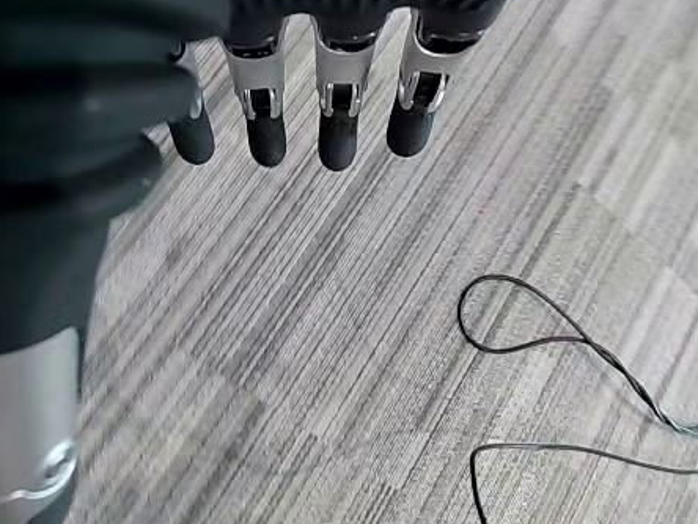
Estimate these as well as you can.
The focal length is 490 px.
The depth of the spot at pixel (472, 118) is 23.5 inches.
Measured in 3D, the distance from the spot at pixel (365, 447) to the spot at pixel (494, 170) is 13.6 inches.
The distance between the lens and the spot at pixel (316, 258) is 20.1 inches.
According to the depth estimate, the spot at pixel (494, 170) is 23.6 inches from the camera.
